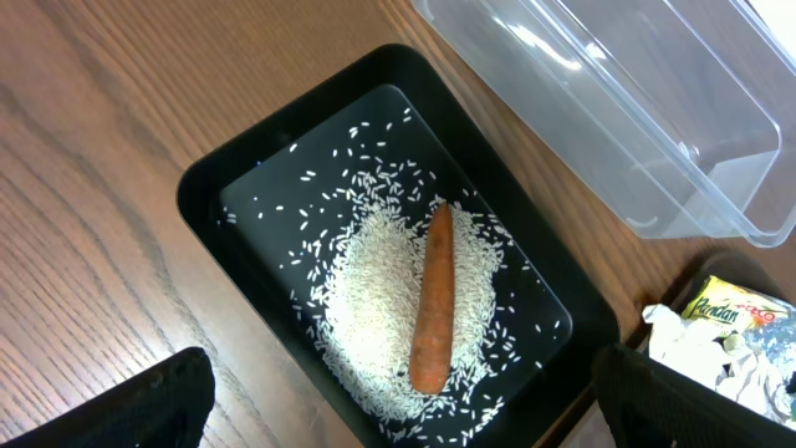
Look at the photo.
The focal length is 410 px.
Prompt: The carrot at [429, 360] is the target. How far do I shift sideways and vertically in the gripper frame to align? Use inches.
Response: To center the carrot at [429, 360] on the tool axis, the gripper moves 0.8 in right and 4.8 in down.

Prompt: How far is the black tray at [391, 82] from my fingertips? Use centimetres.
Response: Around 25.2 cm to the black tray at [391, 82].

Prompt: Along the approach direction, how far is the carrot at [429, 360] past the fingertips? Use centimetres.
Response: I'd say 12.6 cm.

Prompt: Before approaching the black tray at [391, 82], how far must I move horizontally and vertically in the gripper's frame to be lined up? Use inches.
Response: The sideways and vertical offset from the gripper's axis to the black tray at [391, 82] is 0.3 in left and 1.4 in up.

